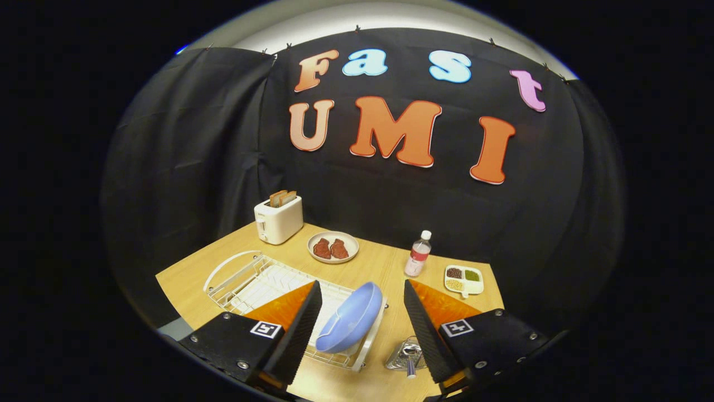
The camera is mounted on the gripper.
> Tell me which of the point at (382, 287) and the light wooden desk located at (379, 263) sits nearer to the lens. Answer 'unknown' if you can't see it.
the point at (382, 287)
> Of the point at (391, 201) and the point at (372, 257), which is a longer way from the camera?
the point at (391, 201)
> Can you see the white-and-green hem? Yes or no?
no
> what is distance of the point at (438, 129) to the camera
about 57.5 centimeters
